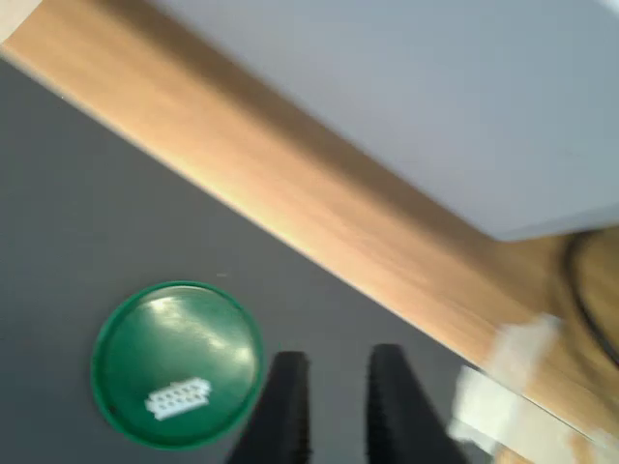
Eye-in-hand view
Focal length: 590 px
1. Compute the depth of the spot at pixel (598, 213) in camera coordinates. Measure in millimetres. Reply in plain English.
Looking through the camera, the spot at pixel (598, 213) is about 274 millimetres away.
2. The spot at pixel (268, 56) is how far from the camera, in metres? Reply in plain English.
The range from the camera to the spot at pixel (268, 56) is 0.32 metres.
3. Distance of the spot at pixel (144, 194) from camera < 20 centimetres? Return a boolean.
False
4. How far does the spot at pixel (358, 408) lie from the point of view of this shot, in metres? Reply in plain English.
Along the camera's viewing axis, the spot at pixel (358, 408) is 0.34 metres out.
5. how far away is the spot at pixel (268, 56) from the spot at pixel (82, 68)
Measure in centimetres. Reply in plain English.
In the real scene, the spot at pixel (82, 68) and the spot at pixel (268, 56) are separated by 11 centimetres, point to point.
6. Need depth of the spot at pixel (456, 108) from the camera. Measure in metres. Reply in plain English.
From where the picture was taken, the spot at pixel (456, 108) is about 0.26 metres away.
